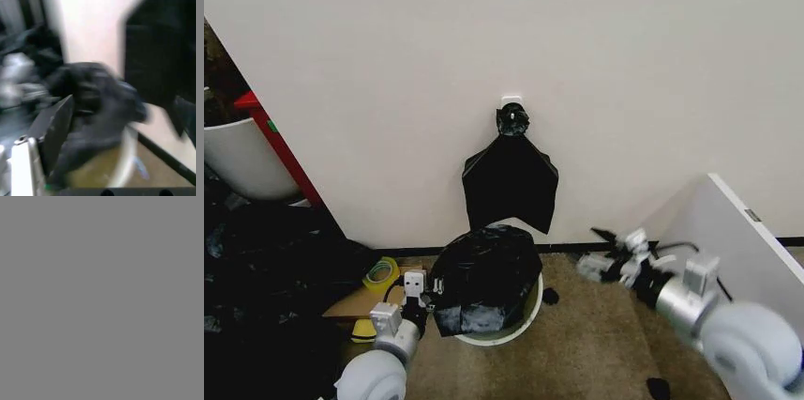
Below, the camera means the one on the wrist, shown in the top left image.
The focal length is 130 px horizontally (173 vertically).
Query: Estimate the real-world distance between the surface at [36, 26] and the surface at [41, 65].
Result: Somewhere around 29.6 cm.
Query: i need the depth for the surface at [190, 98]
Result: Maybe 33.2 cm.
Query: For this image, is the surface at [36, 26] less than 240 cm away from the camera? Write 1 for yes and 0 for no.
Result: 1
